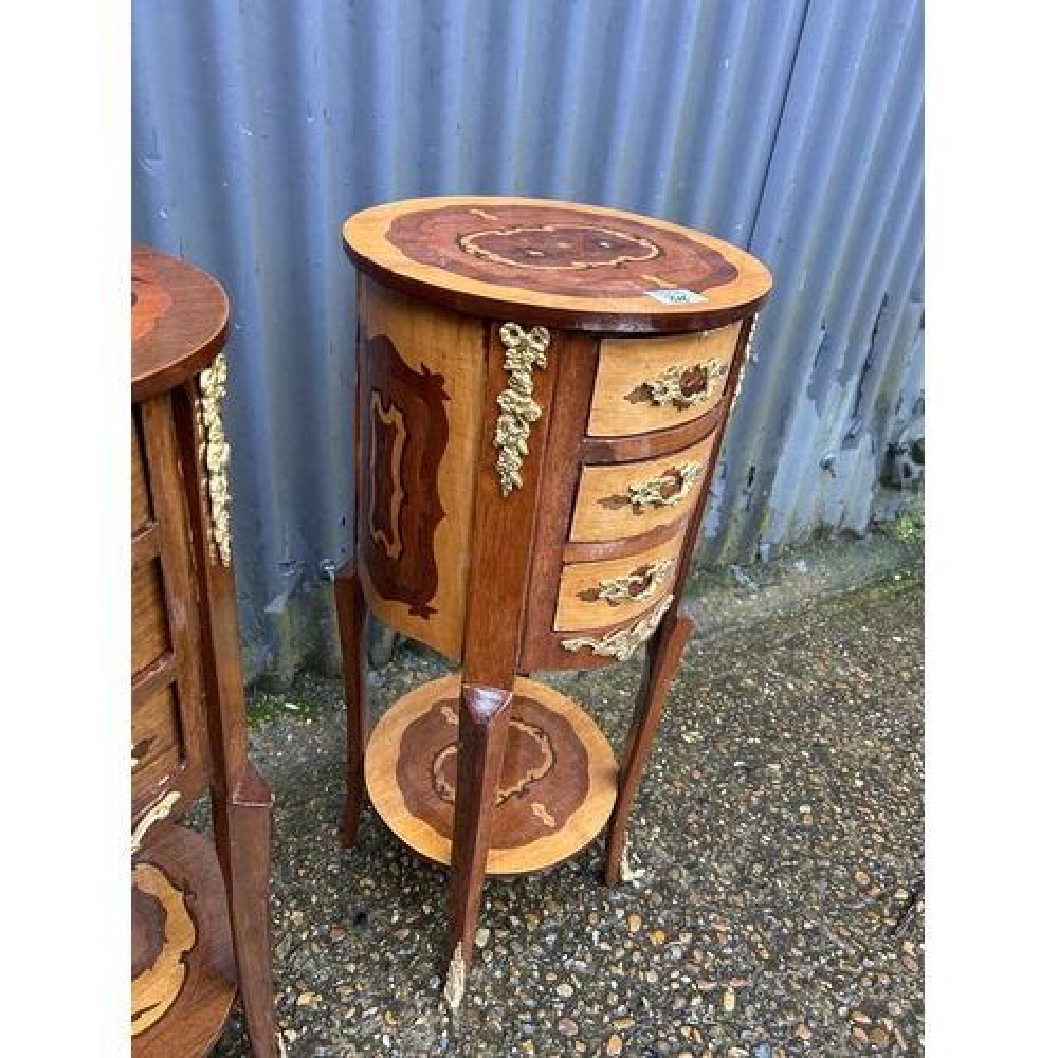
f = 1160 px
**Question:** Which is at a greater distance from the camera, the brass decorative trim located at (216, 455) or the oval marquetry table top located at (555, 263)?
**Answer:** the oval marquetry table top

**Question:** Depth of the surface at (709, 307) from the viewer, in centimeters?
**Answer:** 95.2 cm

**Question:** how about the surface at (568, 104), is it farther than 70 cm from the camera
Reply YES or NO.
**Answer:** YES

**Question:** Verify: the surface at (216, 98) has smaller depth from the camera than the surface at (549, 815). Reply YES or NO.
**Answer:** YES

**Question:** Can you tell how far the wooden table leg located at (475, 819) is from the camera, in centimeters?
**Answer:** 115.4 cm

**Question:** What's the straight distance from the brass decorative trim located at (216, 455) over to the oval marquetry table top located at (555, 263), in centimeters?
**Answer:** 36.1 cm

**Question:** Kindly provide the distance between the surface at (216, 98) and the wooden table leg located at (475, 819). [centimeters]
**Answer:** 78.4 cm

